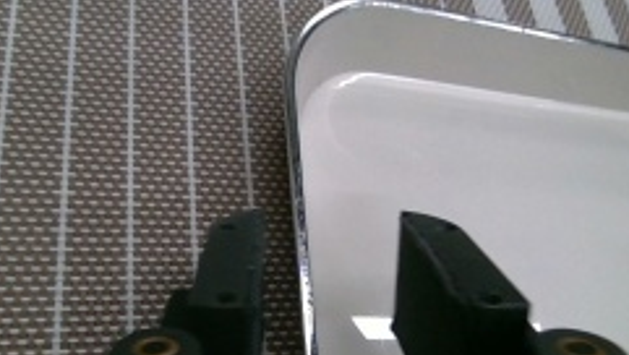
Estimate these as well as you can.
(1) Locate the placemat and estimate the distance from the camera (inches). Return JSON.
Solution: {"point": [53, 150], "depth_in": 4}
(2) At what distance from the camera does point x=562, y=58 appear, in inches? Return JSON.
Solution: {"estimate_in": 6}
